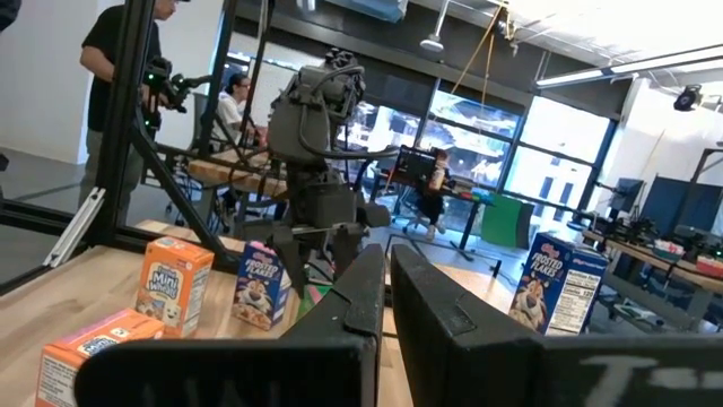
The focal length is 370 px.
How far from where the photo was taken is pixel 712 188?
11.105 feet

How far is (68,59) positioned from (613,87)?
6335 millimetres

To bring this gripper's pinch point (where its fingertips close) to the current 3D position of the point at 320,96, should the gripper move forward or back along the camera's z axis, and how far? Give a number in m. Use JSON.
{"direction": "forward", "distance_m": 0.266}

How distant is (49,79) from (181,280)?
14.553 ft

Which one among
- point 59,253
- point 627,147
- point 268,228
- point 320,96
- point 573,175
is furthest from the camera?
point 573,175

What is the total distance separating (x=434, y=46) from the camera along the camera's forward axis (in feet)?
14.528

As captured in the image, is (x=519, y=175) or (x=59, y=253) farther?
(x=519, y=175)

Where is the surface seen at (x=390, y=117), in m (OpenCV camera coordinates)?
(0.394, -1.080, 4.706)

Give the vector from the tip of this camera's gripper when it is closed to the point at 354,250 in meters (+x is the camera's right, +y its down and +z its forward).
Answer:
(-0.017, 0.042, 0.349)

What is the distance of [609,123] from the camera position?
4845 millimetres

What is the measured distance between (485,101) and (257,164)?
3.606 m

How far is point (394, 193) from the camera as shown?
15.509ft

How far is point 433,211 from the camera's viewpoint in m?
4.662

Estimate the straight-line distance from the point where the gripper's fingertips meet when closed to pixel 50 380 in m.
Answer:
0.291

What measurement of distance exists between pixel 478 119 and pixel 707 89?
239.4 centimetres

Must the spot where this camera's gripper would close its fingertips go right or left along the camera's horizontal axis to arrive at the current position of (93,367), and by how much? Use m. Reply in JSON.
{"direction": "left", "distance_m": 0.035}

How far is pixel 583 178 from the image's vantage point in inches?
194.83

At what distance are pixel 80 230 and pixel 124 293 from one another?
17.2 cm

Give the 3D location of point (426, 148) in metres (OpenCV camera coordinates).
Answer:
(0.877, -0.691, 4.817)

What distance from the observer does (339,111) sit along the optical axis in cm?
43.6

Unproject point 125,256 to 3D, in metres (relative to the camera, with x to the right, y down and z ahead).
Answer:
(-0.431, 0.101, 0.672)

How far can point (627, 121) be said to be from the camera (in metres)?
4.538

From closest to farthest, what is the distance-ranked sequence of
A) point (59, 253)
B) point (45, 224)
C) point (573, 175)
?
point (59, 253) → point (45, 224) → point (573, 175)

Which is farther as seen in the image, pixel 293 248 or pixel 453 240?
pixel 453 240

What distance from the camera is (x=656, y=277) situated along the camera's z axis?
3.435 metres

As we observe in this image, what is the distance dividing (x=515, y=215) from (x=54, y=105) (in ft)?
17.666

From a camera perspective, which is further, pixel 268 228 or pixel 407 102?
pixel 407 102
